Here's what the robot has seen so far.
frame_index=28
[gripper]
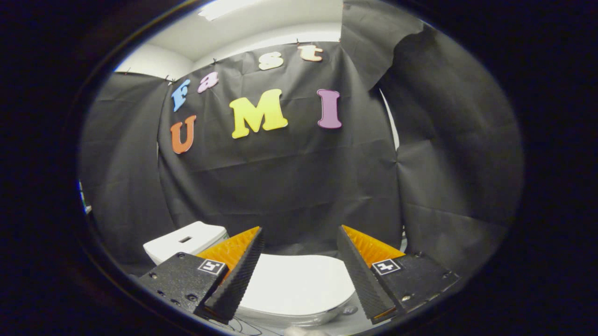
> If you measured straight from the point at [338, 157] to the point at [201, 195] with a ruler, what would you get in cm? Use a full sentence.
Going straight from the point at [338, 157] to the point at [201, 195] covers 112.7 cm.
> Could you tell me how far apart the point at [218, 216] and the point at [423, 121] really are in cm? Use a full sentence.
The point at [218, 216] and the point at [423, 121] sit about 155.1 cm from each other.
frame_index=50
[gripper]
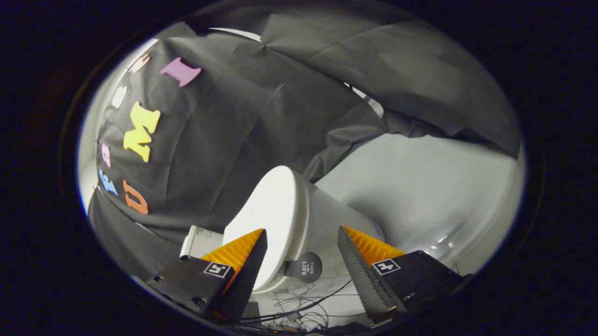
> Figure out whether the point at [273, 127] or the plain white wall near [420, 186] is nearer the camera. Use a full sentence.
Of the plain white wall near [420, 186] and the point at [273, 127], nearest the camera position is the plain white wall near [420, 186].
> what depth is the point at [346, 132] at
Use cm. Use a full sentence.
In this image, the depth of the point at [346, 132] is roughly 86.2 cm.
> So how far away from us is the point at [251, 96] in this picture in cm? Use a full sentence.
The camera depth at the point at [251, 96] is 74.6 cm.
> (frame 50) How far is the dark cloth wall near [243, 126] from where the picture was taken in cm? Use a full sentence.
The dark cloth wall near [243, 126] has a depth from the camera of 81.9 cm.
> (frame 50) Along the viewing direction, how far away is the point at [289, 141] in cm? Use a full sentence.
The camera depth at the point at [289, 141] is 94.9 cm.
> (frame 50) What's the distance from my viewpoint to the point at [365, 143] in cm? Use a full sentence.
The point at [365, 143] appears at a camera distance of 86.8 cm.
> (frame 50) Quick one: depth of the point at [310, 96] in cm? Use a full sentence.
The range from the camera to the point at [310, 96] is 75.9 cm.
